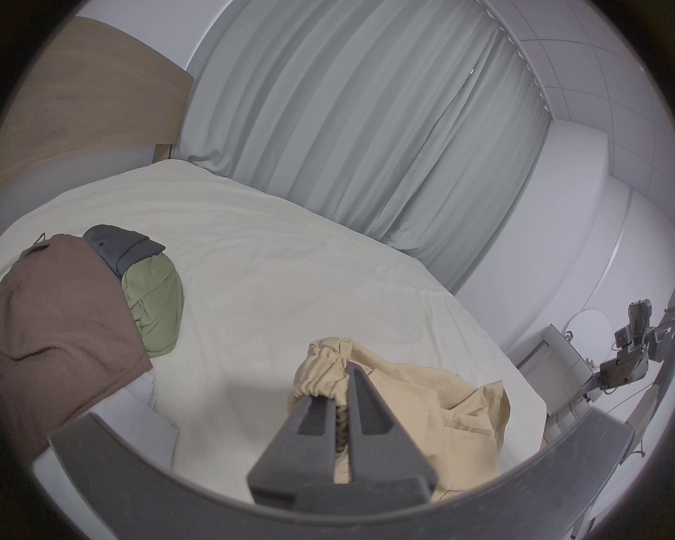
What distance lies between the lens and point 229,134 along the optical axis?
753 millimetres

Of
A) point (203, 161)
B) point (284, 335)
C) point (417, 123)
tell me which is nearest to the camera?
point (284, 335)

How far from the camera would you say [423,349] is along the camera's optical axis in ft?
1.377

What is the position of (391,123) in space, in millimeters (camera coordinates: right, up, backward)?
(331, 908, -908)

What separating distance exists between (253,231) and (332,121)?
33.37 inches

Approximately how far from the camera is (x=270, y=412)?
171 mm

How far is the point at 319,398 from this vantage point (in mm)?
65

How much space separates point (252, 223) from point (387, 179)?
983 millimetres

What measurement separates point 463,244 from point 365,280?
1.516 m

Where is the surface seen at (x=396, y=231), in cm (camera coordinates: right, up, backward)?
(46.0, 30.8, -136.9)

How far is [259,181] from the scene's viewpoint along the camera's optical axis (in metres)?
0.963

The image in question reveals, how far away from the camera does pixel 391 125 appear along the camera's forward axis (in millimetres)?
916

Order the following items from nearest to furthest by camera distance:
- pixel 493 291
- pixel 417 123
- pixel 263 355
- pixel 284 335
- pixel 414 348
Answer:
pixel 263 355 < pixel 284 335 < pixel 414 348 < pixel 417 123 < pixel 493 291

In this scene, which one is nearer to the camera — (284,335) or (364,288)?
(284,335)

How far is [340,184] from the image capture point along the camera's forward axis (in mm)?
1085

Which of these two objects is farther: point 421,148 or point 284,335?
point 421,148

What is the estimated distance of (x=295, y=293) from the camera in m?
0.378

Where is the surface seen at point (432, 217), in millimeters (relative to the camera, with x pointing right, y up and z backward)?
(760, 429, -1331)

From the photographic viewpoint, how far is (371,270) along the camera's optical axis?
0.730 meters

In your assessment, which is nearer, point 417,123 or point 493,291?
point 417,123

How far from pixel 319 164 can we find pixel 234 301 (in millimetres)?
987

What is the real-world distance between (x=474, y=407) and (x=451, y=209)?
4.898 feet

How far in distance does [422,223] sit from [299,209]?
3.134ft
